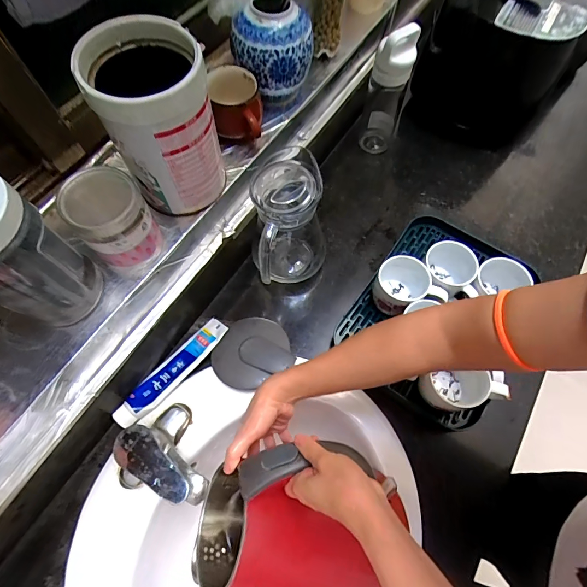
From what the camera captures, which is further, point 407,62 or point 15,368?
point 407,62

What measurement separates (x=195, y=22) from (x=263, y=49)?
287 millimetres

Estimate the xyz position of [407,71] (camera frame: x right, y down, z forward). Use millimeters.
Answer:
(199, -388, 613)

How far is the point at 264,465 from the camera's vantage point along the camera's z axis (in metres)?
0.359

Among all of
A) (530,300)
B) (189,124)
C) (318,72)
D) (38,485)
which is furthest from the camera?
(318,72)

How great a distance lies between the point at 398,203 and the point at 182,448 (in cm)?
59.6

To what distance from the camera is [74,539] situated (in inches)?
19.17

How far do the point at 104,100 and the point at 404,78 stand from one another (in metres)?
0.519

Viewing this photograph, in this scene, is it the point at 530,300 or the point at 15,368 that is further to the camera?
the point at 15,368

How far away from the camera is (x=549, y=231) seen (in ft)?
2.255

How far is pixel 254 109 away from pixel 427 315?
1.352 ft

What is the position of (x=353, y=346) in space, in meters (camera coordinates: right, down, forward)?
(0.066, 0.058, 0.388)

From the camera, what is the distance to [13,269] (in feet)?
1.139

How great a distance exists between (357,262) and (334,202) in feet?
0.469

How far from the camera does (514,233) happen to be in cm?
68.6

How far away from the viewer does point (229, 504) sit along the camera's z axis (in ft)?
1.435

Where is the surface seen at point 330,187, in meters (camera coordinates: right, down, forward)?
(0.078, -0.223, 0.735)

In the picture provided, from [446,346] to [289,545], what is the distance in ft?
0.873

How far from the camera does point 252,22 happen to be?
1.627ft

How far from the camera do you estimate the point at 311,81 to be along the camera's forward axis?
0.626 m

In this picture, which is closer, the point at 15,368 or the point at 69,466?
the point at 15,368

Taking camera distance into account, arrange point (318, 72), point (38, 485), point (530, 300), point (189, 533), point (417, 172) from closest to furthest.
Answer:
point (530, 300), point (38, 485), point (189, 533), point (318, 72), point (417, 172)

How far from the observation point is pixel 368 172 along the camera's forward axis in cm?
76.6
